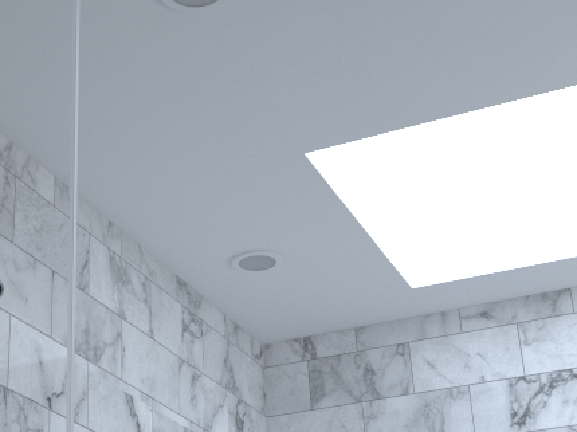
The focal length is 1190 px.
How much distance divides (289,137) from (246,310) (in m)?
1.01

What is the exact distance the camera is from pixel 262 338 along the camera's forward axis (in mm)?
6367

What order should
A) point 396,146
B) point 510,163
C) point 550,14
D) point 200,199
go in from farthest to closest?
point 510,163 > point 200,199 > point 550,14 > point 396,146

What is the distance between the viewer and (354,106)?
5715 mm

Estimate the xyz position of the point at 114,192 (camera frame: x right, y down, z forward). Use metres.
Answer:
(-0.87, -0.12, 5.93)

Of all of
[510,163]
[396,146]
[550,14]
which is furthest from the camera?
[510,163]

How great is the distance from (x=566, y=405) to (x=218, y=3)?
250cm

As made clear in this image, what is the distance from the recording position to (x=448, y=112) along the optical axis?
567cm

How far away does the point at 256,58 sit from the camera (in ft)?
18.7

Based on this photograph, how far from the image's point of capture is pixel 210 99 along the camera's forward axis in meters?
5.77

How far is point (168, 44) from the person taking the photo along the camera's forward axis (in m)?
5.73

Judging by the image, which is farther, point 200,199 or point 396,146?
point 200,199

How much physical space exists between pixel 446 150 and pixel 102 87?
3403 millimetres

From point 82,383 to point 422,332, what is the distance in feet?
5.98

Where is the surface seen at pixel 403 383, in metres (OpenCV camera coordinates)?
(0.57, 0.84, 6.04)

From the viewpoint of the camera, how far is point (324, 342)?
630cm

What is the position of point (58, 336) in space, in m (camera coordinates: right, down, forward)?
(-1.06, 0.56, 5.42)

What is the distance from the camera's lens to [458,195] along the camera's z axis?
20.8 feet

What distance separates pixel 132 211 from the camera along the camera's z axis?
5.96m

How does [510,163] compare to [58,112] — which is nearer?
[58,112]

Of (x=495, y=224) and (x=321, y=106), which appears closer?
(x=321, y=106)

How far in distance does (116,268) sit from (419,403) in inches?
64.5

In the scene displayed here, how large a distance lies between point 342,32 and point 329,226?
954 mm
